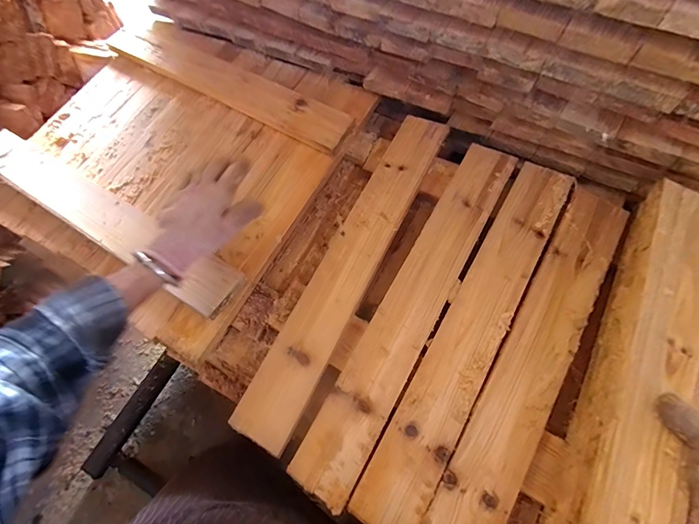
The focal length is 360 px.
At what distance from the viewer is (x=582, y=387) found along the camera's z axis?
43.8cm

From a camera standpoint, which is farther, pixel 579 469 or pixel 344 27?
pixel 344 27

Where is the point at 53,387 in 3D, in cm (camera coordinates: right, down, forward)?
(-26.7, 11.3, 30.5)

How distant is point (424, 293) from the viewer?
0.479 metres

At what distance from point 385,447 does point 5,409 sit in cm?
34.0

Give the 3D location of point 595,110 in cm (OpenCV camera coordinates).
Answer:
(32.8, -20.1, 52.4)

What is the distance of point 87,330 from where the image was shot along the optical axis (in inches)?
12.55

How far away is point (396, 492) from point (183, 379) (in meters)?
1.068

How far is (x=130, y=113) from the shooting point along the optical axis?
2.081 ft

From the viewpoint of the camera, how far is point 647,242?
44.4 centimetres

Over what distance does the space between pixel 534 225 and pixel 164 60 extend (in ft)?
2.259

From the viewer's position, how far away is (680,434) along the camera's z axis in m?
0.344

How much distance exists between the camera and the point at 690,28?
380mm

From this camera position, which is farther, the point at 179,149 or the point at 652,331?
the point at 179,149

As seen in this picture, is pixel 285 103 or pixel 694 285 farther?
pixel 285 103

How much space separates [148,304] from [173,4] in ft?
1.957

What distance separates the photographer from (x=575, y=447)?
1.282ft

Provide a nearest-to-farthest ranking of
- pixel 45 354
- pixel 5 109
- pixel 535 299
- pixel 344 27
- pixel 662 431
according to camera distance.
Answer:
pixel 45 354
pixel 662 431
pixel 535 299
pixel 344 27
pixel 5 109

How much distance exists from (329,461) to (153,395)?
970 mm

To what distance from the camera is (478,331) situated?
454 millimetres

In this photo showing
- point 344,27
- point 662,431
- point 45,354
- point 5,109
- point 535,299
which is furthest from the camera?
point 5,109

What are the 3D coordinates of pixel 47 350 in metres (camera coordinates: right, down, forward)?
(-0.263, 0.078, 0.297)

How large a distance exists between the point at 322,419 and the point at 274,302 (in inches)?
6.54
